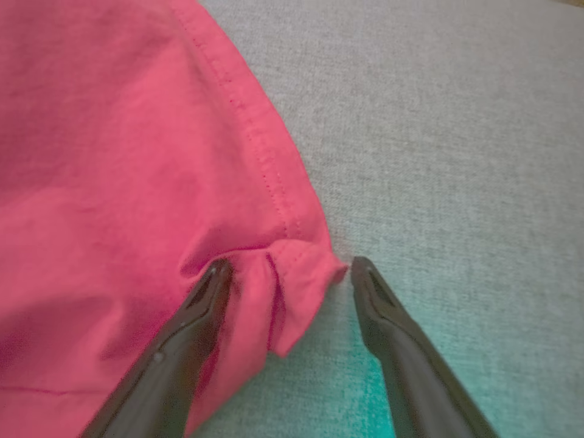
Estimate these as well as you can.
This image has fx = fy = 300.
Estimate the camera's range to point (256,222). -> Around 10.3 centimetres
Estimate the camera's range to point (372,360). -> Around 9.4 centimetres
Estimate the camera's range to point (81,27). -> Around 11.7 centimetres
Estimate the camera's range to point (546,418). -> Around 9.0 centimetres
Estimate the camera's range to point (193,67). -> Around 12.7 centimetres
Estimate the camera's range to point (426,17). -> Around 19.4 centimetres
